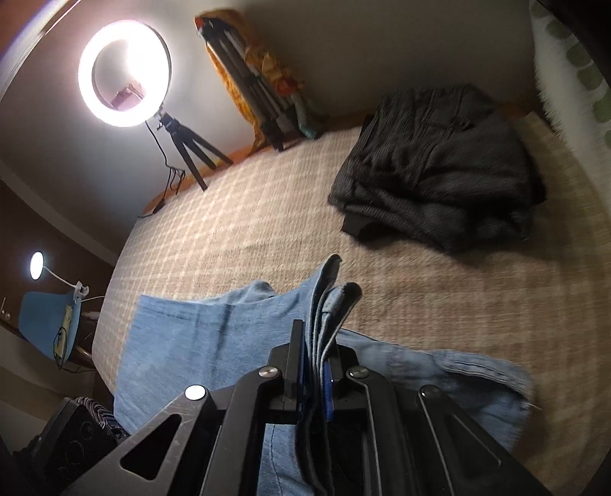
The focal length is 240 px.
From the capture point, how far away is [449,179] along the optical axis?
0.581 ft

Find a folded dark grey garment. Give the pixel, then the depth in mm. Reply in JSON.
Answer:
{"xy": [438, 163], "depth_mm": 181}

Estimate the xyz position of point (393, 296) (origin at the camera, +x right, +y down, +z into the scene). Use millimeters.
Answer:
(79, 30, 204)

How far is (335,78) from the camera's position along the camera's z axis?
0.31 m

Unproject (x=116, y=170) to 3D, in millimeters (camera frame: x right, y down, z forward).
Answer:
(-713, -346, 610)

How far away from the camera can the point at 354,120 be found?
0.36 metres

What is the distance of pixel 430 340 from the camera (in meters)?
0.17

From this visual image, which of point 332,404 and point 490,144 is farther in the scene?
point 490,144

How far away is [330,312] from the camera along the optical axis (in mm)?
107

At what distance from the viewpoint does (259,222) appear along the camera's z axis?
13.12 inches

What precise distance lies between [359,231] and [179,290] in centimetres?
30.8

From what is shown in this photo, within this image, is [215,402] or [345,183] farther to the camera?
[345,183]

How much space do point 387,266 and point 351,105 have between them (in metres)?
0.33

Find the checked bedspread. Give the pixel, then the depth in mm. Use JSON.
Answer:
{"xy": [247, 213], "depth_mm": 359}

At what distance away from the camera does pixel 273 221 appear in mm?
320

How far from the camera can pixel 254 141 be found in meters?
0.45

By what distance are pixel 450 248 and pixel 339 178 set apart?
0.14m

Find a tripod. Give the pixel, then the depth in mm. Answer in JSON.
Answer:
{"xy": [183, 138], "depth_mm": 404}

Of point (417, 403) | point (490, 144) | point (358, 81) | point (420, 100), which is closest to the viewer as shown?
point (417, 403)

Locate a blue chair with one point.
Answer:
(49, 323)

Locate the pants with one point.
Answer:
(213,332)

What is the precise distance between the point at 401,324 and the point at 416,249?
0.07 meters

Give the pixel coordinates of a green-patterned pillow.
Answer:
[572, 69]
